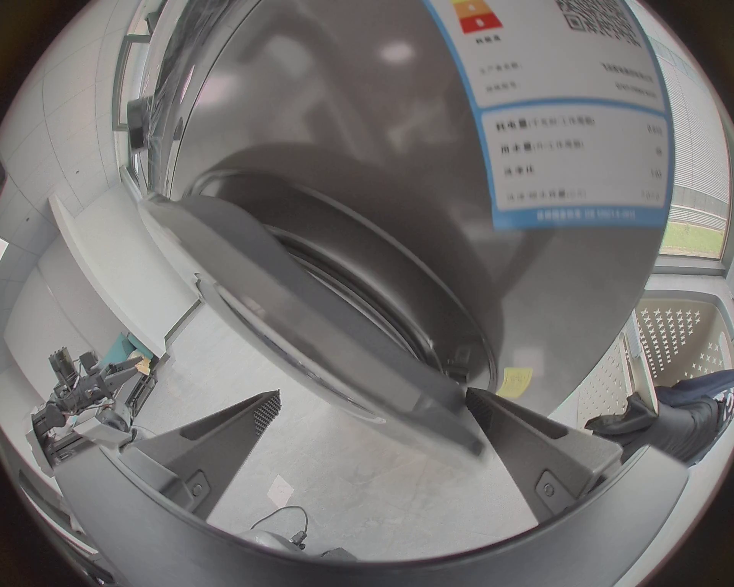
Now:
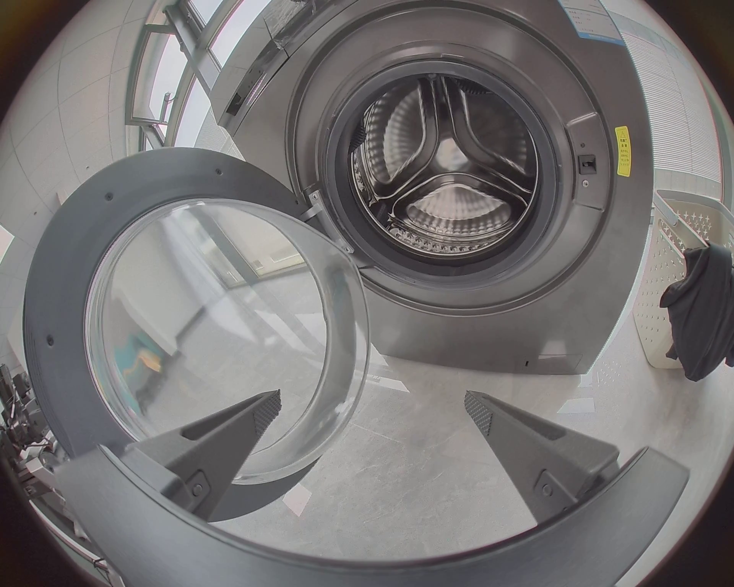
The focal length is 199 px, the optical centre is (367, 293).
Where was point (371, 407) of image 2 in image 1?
[318, 441]
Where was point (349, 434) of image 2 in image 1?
[300, 460]
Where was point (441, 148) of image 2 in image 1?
hidden
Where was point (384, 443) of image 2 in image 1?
[323, 473]
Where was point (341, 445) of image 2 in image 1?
[293, 468]
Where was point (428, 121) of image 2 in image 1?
hidden
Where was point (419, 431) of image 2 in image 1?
[351, 469]
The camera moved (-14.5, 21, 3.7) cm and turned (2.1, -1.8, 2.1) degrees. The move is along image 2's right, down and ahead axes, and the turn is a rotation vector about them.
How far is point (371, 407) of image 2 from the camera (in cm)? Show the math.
Same point in image 1: (318, 441)
Lens distortion: too large to triangulate
Estimated depth ≈ 53.4 cm
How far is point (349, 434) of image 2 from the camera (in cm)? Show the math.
Same point in image 1: (300, 460)
Lens distortion: too large to triangulate
Estimated depth ≈ 49.2 cm
